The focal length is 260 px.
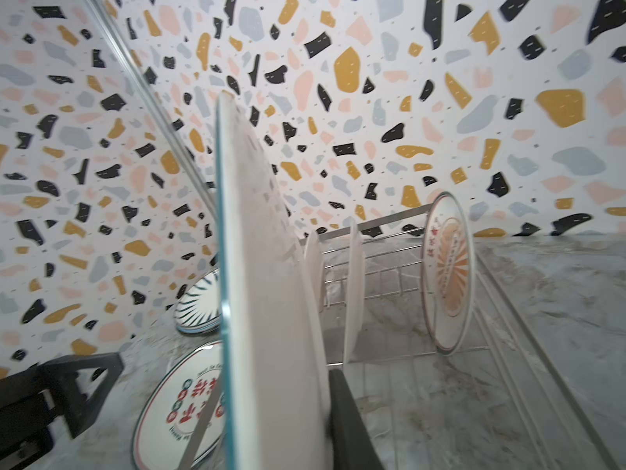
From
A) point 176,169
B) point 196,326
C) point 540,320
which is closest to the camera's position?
point 540,320

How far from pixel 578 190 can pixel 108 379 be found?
25.00 inches

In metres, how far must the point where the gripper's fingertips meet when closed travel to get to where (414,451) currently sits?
0.27

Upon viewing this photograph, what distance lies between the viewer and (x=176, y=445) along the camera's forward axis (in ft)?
1.25

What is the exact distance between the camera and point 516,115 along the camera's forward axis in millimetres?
394

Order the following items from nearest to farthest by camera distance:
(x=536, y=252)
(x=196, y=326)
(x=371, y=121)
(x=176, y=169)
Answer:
(x=536, y=252) < (x=371, y=121) < (x=196, y=326) < (x=176, y=169)

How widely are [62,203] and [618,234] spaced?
1077 mm

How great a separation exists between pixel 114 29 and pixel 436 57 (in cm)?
79.8

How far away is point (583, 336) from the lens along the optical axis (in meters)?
0.30

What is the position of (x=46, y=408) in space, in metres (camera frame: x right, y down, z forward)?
(-0.235, 0.143, 0.233)

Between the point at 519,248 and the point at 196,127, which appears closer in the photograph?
the point at 519,248

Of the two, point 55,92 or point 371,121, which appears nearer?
point 371,121

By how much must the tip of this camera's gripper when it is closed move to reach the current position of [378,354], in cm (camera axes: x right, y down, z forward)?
(9.5, 11.1, 28.4)

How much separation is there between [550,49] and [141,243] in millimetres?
925

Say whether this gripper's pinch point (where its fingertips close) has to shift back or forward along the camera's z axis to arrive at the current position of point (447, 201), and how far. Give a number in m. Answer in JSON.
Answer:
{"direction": "forward", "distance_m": 0.227}

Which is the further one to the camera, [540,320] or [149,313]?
[149,313]

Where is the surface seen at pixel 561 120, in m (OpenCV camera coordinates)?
(0.353, -0.153, 0.372)

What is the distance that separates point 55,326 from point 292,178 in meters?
0.64

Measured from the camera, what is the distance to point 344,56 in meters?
0.47

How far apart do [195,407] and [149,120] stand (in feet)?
2.37

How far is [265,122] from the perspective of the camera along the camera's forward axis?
627 mm

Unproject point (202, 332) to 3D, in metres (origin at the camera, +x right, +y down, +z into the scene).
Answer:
(-0.229, 0.188, 0.543)

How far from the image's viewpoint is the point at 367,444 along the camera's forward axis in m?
0.06

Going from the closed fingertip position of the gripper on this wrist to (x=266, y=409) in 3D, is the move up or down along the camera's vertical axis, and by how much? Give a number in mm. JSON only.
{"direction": "up", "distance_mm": 23}

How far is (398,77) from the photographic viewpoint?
44.3 cm

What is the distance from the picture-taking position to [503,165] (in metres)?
0.44

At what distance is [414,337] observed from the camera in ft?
1.24
